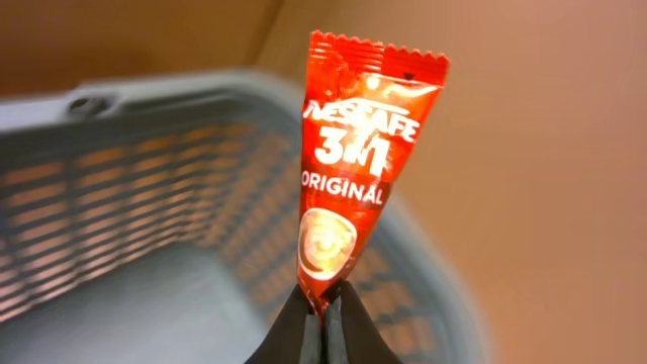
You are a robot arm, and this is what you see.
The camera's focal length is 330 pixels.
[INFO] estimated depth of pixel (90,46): 37 centimetres.
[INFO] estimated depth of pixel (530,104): 45 centimetres.
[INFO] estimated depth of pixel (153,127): 23 centimetres.
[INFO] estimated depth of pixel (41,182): 20 centimetres.
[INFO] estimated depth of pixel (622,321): 49 centimetres.
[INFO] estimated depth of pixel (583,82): 41 centimetres.
